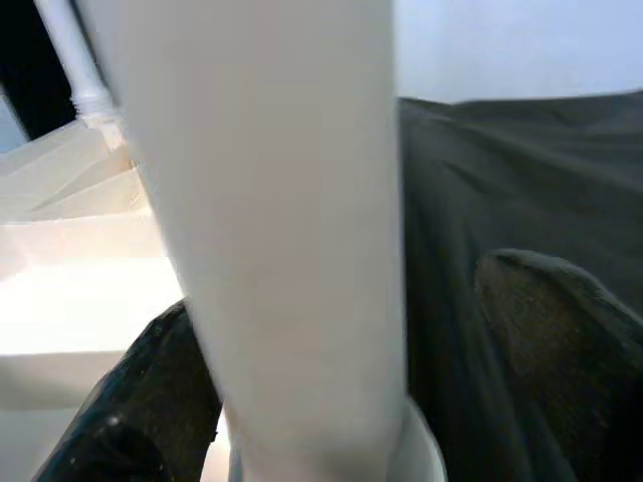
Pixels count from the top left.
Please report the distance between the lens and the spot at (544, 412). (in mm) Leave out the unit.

78

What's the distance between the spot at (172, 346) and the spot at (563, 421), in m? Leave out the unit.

0.069

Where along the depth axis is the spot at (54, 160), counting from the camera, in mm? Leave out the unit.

405

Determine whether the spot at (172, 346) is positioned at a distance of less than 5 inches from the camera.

Yep.

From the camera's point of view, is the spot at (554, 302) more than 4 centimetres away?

Yep.

